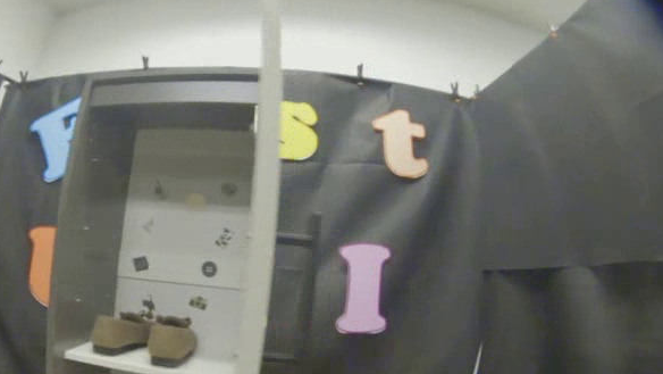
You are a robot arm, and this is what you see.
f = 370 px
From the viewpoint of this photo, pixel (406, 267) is one thousand one hundred thirty-nine millimetres away.
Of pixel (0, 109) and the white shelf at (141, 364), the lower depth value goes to the white shelf at (141, 364).
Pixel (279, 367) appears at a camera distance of nine hundred seventy-four millimetres.
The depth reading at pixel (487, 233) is one thousand one hundred ninety-nine millimetres.
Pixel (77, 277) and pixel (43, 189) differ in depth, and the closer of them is pixel (77, 277).
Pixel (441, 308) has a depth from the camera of one thousand one hundred twelve millimetres.
